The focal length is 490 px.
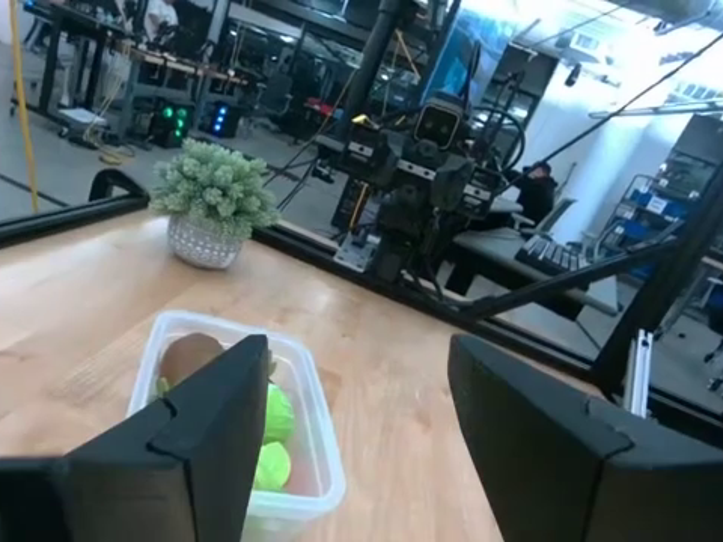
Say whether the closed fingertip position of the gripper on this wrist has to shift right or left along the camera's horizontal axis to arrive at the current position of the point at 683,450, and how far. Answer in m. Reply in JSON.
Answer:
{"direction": "right", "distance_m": 0.039}

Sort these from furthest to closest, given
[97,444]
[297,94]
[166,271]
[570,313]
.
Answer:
[297,94] > [570,313] > [166,271] > [97,444]

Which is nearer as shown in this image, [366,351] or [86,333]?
[86,333]

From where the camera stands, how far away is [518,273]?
1072mm

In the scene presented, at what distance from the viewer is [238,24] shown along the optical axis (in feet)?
12.628

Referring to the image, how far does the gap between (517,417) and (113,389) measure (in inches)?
12.91

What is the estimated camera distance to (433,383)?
0.540 m

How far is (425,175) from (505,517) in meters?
0.516

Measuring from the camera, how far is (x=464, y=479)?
1.321ft

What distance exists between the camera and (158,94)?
12.130 feet

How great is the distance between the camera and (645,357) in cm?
69.2

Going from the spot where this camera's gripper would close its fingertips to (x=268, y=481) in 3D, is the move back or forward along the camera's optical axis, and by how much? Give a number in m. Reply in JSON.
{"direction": "forward", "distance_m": 0.155}

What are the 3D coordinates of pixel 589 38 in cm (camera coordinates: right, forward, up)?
(175.5, 392.9, 180.1)

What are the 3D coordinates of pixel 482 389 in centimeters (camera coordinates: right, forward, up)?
(2.2, 9.2, -2.2)

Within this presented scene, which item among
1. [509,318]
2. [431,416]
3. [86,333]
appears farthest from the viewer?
[509,318]

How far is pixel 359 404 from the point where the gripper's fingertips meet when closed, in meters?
0.349

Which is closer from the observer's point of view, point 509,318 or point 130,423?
point 130,423

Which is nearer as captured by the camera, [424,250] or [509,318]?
[424,250]

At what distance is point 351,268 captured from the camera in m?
0.752

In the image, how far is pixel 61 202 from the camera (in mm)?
2383

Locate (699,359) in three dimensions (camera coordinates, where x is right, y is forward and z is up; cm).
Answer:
(219.4, 334.9, -57.6)

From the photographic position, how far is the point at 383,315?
671mm

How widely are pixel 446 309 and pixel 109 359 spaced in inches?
19.94

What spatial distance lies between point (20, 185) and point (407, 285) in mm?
2558

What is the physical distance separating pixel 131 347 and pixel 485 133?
1.551 ft

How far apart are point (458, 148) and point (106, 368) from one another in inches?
17.65

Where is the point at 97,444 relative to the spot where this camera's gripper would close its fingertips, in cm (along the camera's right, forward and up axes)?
(-3.3, -5.3, -0.1)
